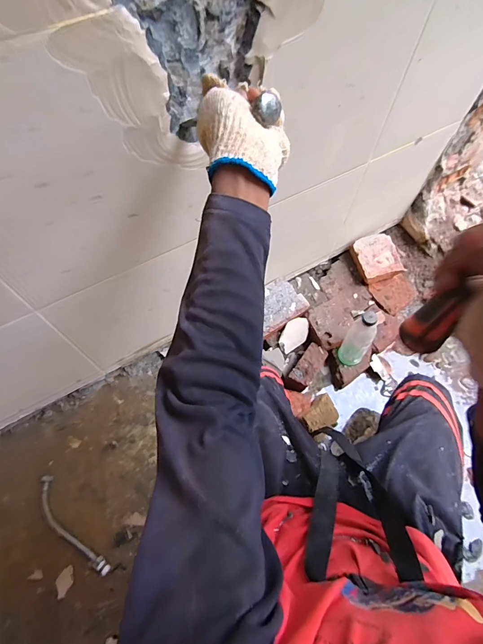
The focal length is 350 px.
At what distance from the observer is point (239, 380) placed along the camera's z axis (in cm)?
30.9

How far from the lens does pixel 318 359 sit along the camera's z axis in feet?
2.693

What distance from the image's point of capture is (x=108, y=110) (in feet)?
1.205

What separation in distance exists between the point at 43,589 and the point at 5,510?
0.586 ft

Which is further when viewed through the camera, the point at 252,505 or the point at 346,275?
the point at 346,275

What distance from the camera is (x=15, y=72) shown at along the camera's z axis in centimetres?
30.1

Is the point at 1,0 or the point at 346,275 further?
the point at 346,275

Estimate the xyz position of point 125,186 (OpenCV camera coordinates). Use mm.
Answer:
(-149, -173, 451)

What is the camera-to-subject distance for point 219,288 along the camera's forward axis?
303mm

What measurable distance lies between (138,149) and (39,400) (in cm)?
59.5

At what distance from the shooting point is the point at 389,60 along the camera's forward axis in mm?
511

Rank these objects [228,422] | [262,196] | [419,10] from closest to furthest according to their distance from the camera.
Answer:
[228,422], [262,196], [419,10]

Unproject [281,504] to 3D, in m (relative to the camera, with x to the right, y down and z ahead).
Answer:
(0.058, 0.267, 0.517)

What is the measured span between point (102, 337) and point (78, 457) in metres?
0.297

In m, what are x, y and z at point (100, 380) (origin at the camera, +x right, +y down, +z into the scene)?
(-0.342, 0.142, 0.855)

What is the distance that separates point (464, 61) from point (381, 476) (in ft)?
2.350

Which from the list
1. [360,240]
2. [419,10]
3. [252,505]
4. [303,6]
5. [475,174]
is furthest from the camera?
[475,174]

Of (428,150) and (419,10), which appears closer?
(419,10)

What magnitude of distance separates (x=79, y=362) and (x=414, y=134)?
82.5 cm

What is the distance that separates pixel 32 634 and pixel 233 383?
2.389 ft

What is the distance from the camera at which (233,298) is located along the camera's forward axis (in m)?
0.308

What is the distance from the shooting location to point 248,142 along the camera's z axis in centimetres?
30.2

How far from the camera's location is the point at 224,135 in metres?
0.301
